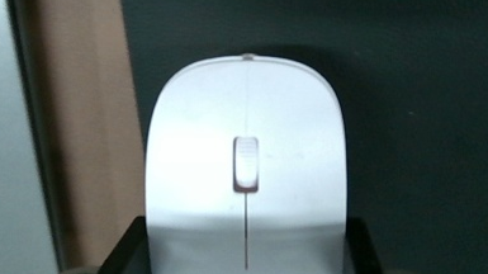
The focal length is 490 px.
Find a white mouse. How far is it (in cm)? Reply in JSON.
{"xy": [245, 159], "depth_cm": 13.5}
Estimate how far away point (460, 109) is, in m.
0.17
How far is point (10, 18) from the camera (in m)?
0.16
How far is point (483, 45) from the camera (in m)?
0.16
